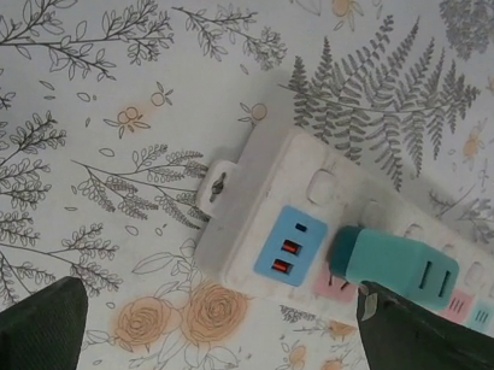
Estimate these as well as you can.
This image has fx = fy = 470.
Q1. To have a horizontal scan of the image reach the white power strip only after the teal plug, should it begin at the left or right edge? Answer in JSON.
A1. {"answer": "right"}

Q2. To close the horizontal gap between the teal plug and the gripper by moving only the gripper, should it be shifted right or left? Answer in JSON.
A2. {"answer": "right"}

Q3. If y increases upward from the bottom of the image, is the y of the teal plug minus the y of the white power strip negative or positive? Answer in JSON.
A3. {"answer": "negative"}

